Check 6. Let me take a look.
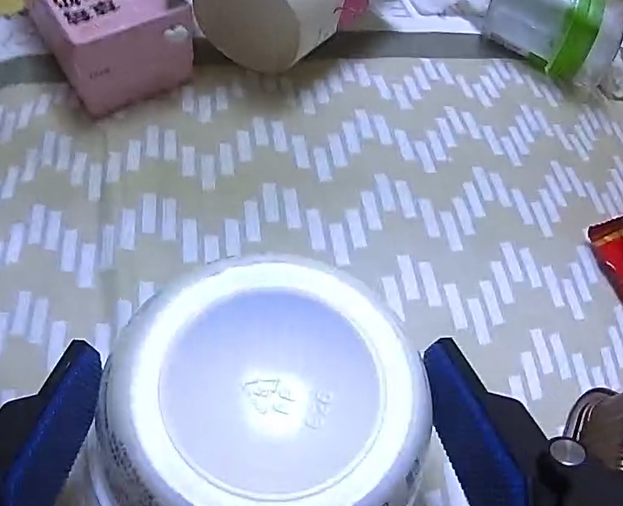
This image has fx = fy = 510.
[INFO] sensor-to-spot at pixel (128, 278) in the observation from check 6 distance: 15.6 cm
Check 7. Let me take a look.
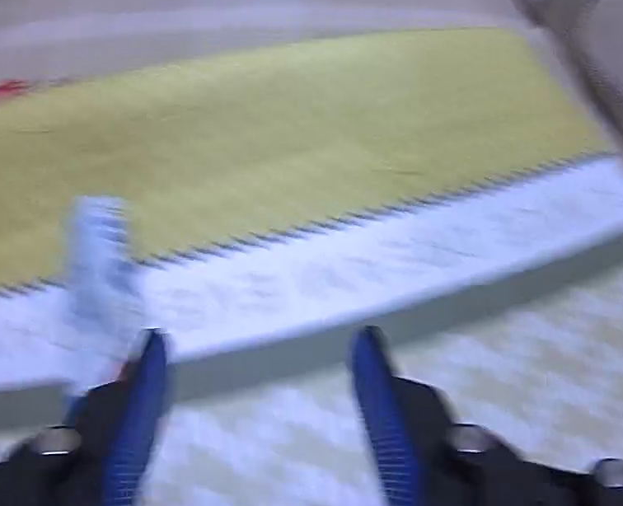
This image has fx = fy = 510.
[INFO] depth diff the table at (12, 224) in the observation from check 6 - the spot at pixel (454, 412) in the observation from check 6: 6.6 cm
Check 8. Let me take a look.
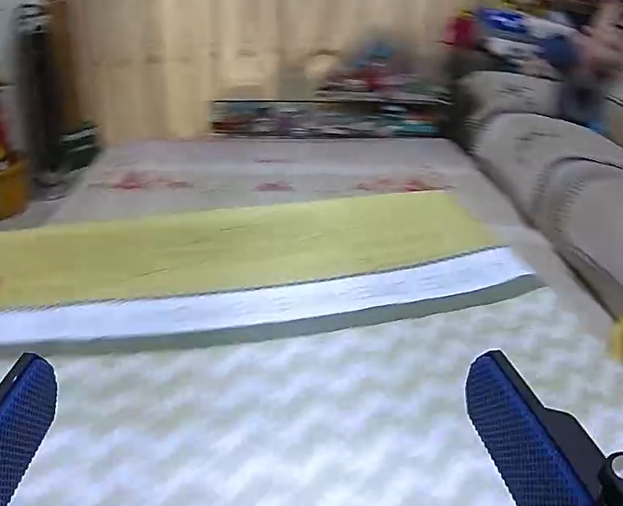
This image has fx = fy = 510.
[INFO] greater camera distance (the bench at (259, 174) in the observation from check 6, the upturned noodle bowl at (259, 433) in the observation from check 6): the bench
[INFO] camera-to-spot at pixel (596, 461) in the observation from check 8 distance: 7.4 cm
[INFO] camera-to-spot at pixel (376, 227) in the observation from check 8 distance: 53.2 cm
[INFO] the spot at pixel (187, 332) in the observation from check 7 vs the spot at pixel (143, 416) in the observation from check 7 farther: the spot at pixel (187, 332) in the observation from check 7
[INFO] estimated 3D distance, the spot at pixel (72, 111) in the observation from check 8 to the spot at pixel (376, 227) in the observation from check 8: 263.9 cm
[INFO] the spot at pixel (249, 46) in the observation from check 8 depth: 279.8 cm
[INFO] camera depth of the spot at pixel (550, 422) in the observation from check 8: 8.5 cm
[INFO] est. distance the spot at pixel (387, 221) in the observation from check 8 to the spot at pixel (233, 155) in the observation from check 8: 194.4 cm
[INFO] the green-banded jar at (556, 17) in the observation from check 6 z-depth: 21.8 cm
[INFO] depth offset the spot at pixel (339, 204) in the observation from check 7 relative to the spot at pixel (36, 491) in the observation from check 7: 19.4 cm
